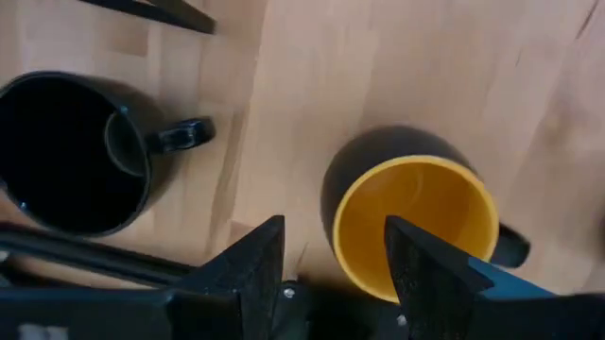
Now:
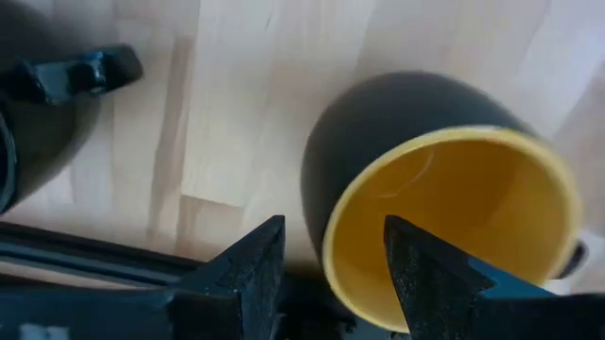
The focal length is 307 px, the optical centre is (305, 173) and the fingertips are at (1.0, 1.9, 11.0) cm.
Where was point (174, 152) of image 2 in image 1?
[228, 190]
